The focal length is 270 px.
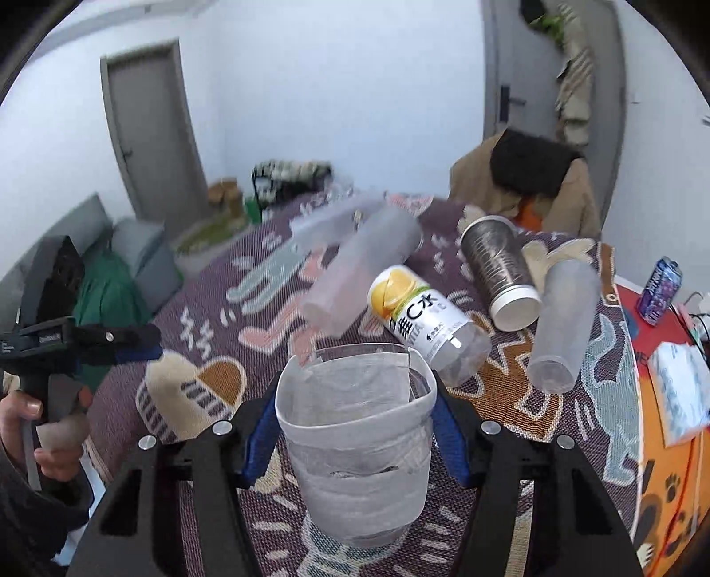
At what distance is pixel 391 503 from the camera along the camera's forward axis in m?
0.095

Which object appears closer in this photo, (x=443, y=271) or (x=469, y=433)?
(x=469, y=433)

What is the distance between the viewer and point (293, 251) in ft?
1.455

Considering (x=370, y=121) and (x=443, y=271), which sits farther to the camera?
(x=370, y=121)

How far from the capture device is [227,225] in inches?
92.52

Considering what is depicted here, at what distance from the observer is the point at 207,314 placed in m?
0.342

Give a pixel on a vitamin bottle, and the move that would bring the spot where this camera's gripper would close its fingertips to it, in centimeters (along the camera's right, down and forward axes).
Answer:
(426, 324), offset (6.2, -1.8, 10.4)

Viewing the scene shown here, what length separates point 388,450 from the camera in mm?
87

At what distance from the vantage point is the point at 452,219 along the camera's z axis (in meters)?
0.456

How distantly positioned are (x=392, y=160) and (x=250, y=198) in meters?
1.246

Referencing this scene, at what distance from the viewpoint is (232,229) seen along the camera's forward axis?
227.5 cm

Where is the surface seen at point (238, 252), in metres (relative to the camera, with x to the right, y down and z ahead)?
(-0.196, -0.087, 0.426)

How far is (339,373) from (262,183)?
2213mm

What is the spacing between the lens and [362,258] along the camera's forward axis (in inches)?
12.37

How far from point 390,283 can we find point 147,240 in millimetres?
1531

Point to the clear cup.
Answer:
(355, 448)

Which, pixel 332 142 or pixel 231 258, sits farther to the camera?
pixel 332 142

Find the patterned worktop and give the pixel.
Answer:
[577,400]

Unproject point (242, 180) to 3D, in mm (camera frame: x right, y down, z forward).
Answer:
(-1062, -1164, 2235)

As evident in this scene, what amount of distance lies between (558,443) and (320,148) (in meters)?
2.064
